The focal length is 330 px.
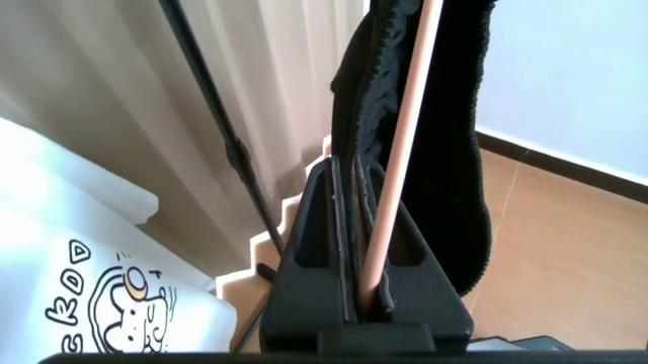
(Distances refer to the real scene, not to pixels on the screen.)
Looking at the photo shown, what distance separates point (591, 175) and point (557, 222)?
26.3cm

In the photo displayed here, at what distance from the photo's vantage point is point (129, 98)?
0.57 meters

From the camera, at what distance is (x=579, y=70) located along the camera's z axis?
3.618 feet

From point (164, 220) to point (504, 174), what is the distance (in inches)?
54.87

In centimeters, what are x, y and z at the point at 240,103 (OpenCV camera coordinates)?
(-21.4, -20.9, 86.7)

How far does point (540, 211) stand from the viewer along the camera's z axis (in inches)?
53.24

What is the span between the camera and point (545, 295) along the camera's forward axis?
1.16 meters

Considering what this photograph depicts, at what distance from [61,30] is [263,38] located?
476 millimetres

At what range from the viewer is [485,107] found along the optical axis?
139.7cm

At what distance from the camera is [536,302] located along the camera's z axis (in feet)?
3.77

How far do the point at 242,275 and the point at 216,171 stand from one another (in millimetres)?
527

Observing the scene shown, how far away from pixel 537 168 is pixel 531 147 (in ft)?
0.40

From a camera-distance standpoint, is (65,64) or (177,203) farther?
(177,203)

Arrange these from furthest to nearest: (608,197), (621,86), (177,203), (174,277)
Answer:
(608,197) > (621,86) > (177,203) > (174,277)

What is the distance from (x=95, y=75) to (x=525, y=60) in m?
1.30

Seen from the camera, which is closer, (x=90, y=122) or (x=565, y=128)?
(x=90, y=122)

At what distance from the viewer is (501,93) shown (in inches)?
51.68

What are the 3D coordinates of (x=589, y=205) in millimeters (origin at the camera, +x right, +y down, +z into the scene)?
(1098, 93, 1338)

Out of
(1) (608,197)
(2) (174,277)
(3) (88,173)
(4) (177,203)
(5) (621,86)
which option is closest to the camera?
(3) (88,173)

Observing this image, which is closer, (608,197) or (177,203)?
(177,203)

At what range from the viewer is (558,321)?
1.11 meters

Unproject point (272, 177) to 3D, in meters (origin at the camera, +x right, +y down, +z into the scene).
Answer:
(-0.177, -0.020, 1.196)

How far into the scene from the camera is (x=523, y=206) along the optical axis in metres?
1.37
